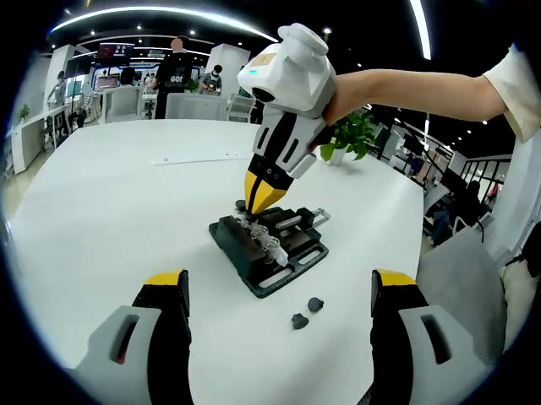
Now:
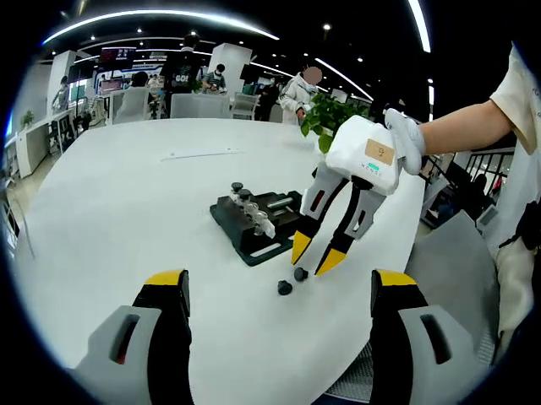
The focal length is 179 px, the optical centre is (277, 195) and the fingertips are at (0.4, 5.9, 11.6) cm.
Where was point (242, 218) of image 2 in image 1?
[249, 244]
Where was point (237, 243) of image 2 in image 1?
[245, 272]
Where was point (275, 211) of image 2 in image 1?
[284, 231]
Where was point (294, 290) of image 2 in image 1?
[309, 323]
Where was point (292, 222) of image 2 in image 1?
[302, 244]
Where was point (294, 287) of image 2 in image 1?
[309, 319]
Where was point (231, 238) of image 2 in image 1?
[236, 265]
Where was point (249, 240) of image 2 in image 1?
[258, 269]
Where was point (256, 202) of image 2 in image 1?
[265, 224]
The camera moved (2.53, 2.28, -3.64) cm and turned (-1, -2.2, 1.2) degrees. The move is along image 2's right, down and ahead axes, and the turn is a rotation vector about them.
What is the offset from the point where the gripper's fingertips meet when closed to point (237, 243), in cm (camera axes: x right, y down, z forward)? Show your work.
Same point in image 1: (245, 272)
Lens distortion: too large to triangulate
Estimated depth ≈ 23.5 cm
Right of the camera ≈ -5.4 cm
Down from the camera ≈ 6.6 cm
From the fingertips = (right, down, depth) - fingertips = (-5.4, 6.6, 23.5) - (0.4, 5.9, 11.6) = (-5.8, 0.7, 11.9) cm
Between the fingers? no
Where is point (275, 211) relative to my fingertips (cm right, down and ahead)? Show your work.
Same point in image 1: (284, 231)
Lens distortion: small
Without the rotation = (284, 231) rotated by (1, 2.2, -1.2) degrees = (292, 228)
Disparity in x = 292 - 275 = 17 px
Pixels from centre = 292 - 277 = 15 px
Depth = (focal length × move right - pixels from centre × move ahead) / disparity = (179 × 2.53 - 15 × (-3.64)) / 17 = (452.87 - (-54.6)) / 17 = 507.47 / 17 = 29.9 cm
Right of the camera ≈ -0.2 cm
Down from the camera ≈ 2.6 cm
From the fingertips = (right, down, depth) - fingertips = (-0.2, 2.6, 29.9) - (0.4, 5.9, 11.6) = (-0.6, -3.3, 18.3) cm
Between the fingers? no
